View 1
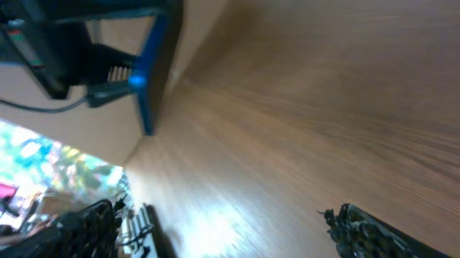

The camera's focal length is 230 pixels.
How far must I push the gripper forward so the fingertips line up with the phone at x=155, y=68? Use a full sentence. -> Along the tool axis, the phone at x=155, y=68 sits beyond the tool tip by 87 millimetres.
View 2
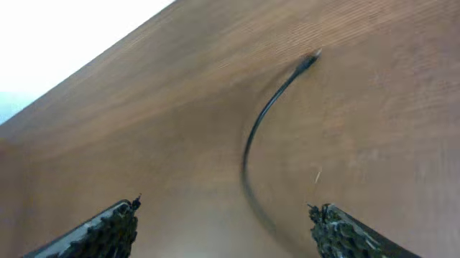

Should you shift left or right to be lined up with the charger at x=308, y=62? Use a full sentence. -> In this image, the charger at x=308, y=62 sits on the gripper's right.
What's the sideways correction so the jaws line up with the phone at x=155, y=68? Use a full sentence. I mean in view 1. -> The lateral move that lines the hand up with the phone at x=155, y=68 is 49 millimetres left.
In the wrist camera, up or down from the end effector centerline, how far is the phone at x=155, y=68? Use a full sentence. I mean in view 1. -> The up/down offset of the phone at x=155, y=68 from the tool axis, in the end effector's frame, is 43 millimetres up.
